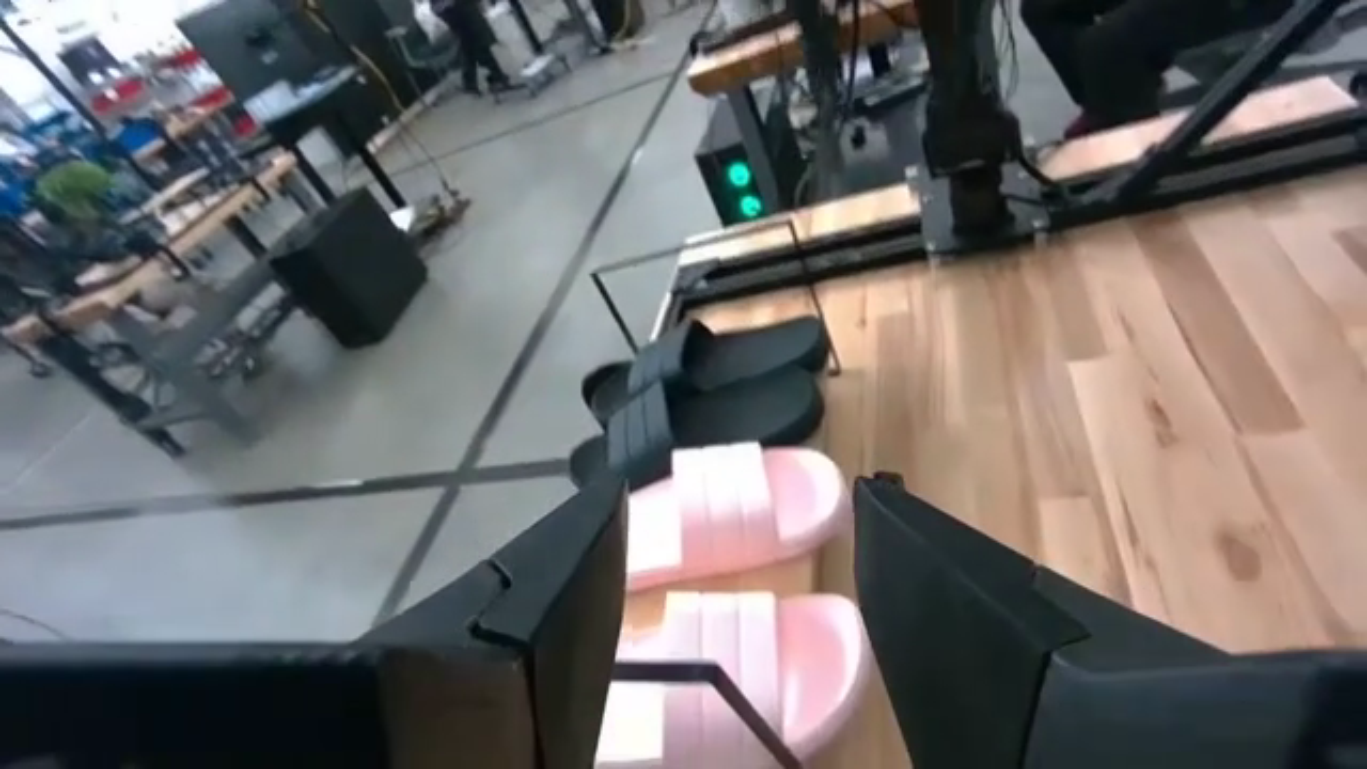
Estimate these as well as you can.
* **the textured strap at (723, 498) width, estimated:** 6.5 cm
